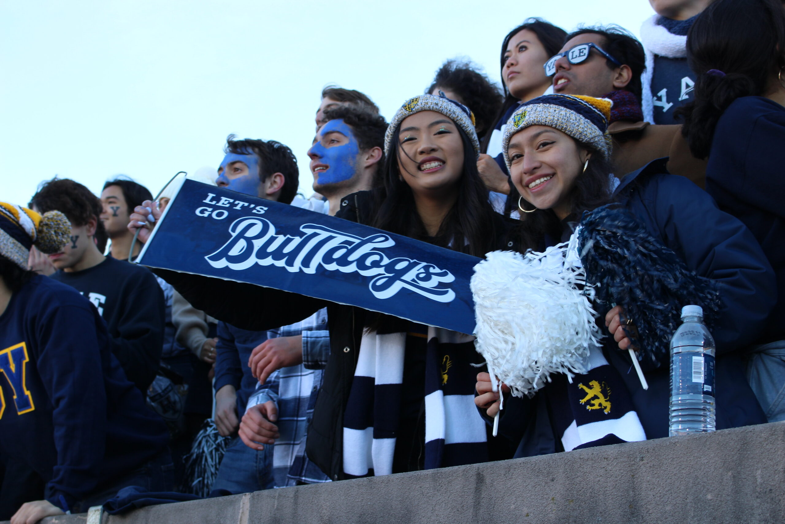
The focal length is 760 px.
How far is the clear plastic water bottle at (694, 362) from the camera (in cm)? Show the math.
Edges: (692, 304), (692, 433)
Real size ~ 35.1 cm
Apparent size = 433 - 304 = 129 px
Depth = focal length * real size / apparent size = 760 * 35.1 / 129 = 206.8 cm
